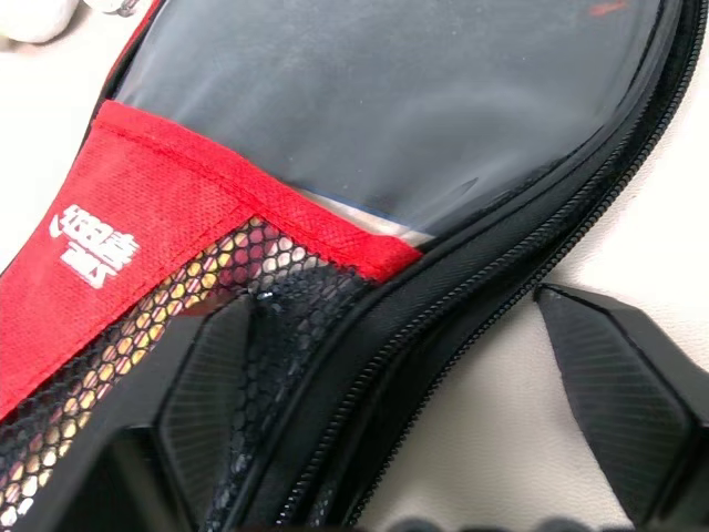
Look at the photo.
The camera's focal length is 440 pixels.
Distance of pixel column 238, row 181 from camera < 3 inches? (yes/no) no
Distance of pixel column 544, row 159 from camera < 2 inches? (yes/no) no
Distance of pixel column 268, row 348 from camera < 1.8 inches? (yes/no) no
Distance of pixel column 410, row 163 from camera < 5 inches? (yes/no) yes
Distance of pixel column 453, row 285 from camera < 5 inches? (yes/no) yes
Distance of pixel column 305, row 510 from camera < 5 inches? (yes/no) yes
